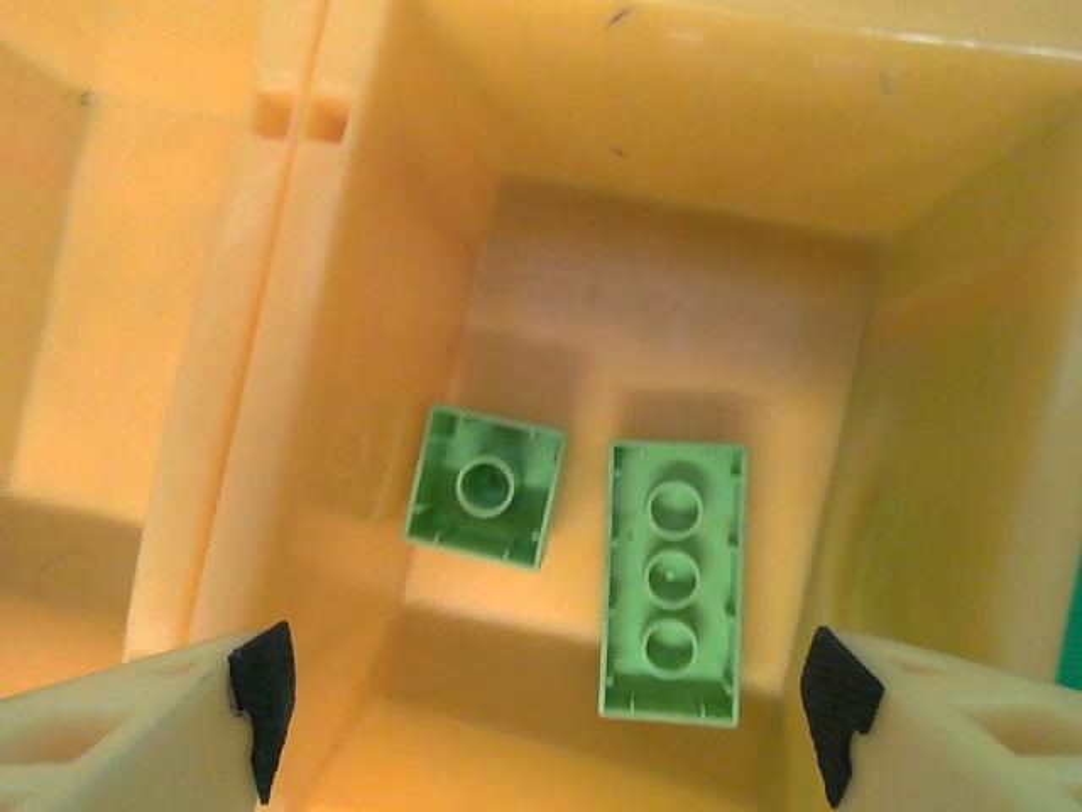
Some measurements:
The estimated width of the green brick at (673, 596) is 3.0 cm.
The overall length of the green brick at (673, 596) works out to 6.2 cm.
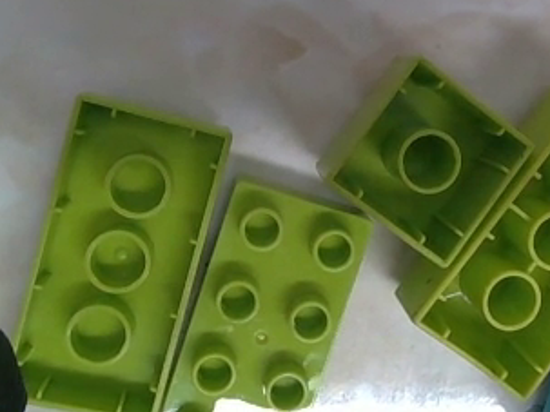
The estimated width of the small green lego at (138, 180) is 3.1 cm.
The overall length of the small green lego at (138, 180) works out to 6.3 cm.
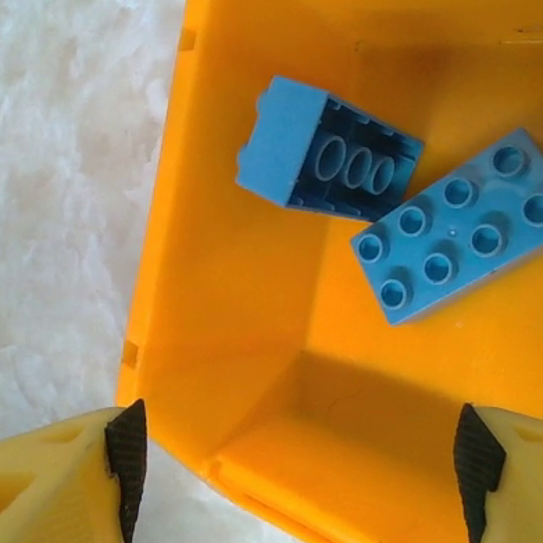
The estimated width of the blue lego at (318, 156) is 3.0 cm.
